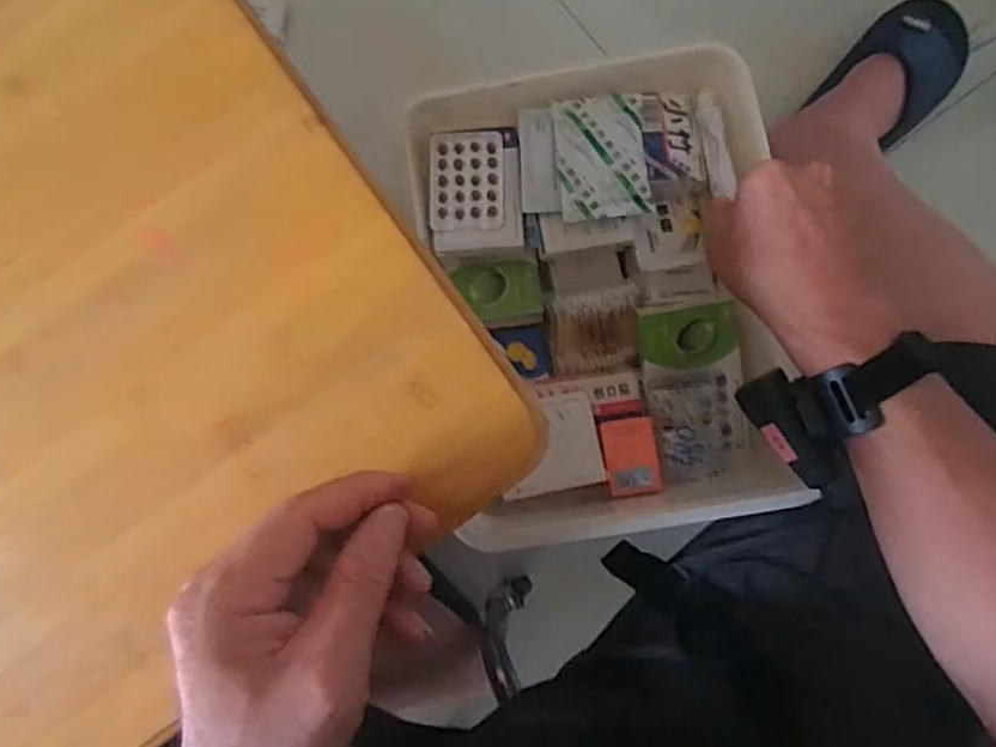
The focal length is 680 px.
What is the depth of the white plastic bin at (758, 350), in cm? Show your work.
Endpoints: (577, 65), (637, 532)
Actual size: about 38.0 cm
Apparent size = sqrt((637 - 577)^2 + (532 - 65)^2) = 471 px
Depth = focal length * actual size / apparent size = 680 * 38.0 / 471 = 54.9 cm
